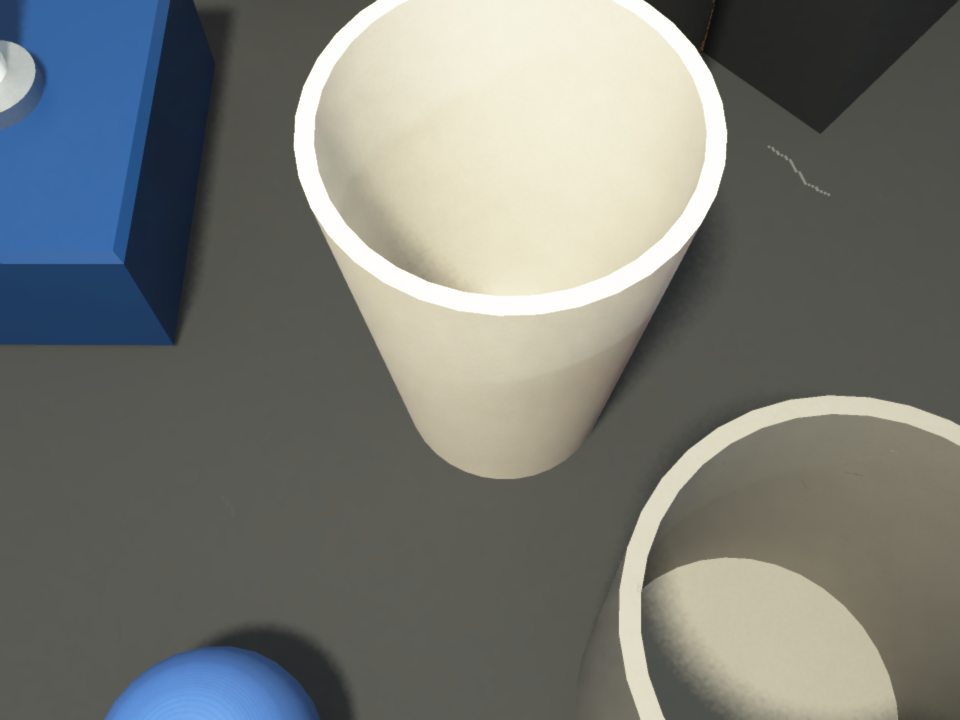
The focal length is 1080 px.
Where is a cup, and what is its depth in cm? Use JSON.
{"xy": [508, 204], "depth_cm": 22.9}
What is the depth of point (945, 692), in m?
0.20
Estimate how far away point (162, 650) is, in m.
0.23
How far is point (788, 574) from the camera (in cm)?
23.2
